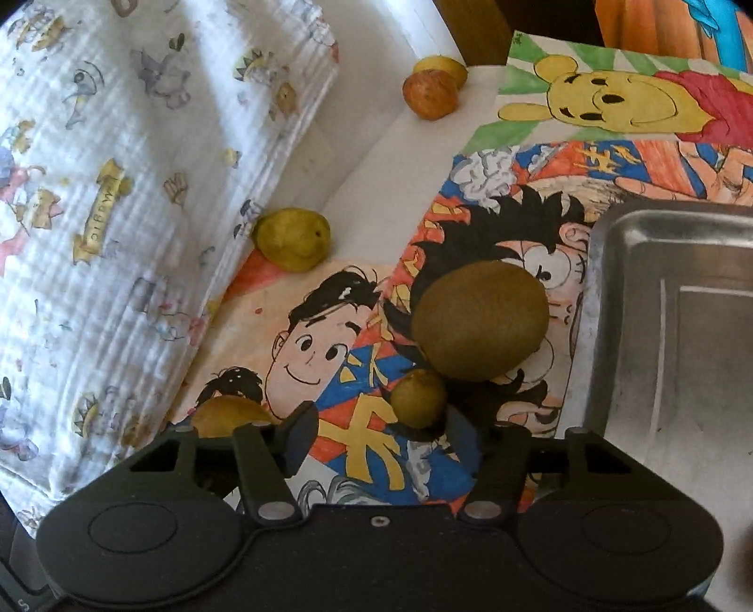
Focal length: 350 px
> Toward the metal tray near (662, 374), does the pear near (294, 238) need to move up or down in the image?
down
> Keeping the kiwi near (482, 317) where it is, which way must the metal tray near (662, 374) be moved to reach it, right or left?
left
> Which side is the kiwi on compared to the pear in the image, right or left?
right
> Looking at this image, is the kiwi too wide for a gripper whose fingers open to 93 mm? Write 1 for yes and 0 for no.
0
